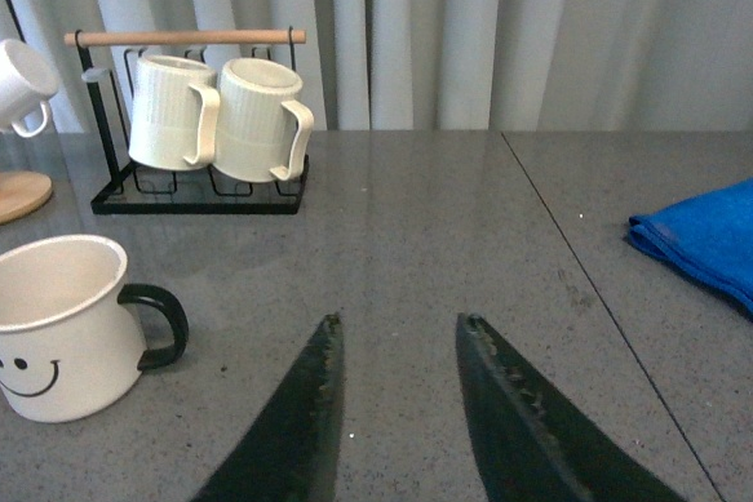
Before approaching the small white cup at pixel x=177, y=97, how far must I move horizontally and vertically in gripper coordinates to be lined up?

It's 15.0 cm left and 6.8 cm down.

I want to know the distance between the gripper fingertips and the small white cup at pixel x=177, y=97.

Approximately 39.4 cm.

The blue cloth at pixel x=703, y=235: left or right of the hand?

Right for the blue cloth.

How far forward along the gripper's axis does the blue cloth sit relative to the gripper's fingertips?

28.7 cm or so.

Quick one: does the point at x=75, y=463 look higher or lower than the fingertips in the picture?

The point at x=75, y=463 is lower in the picture.

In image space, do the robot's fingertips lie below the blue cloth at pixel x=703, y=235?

Yes.

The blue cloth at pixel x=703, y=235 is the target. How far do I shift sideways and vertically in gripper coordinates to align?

Move the gripper 29.7 cm right and 16.4 cm down.

